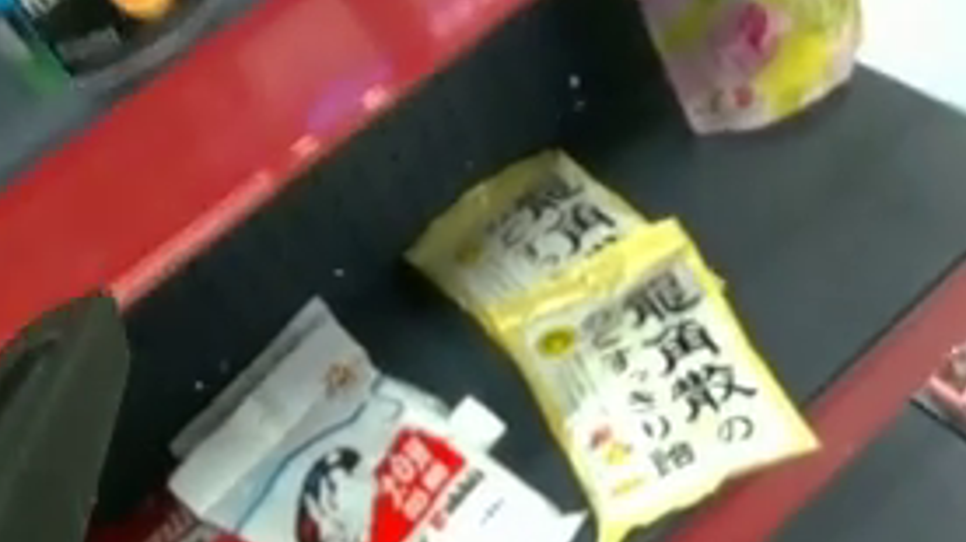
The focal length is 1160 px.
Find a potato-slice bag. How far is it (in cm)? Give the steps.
Position in the image: (656, 389)
Endpoints: (555, 425), (742, 330)
Size in pixels = sqrt((742 - 555)^2 + (425 - 330)^2) = 210 px
Physical size ≈ 12.5 cm
Depth = focal length * physical size / size in pixels = 1160 * 12.5 / 210 = 69.0 cm
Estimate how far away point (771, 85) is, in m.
0.782
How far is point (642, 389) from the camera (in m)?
0.681
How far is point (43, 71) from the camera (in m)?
0.301
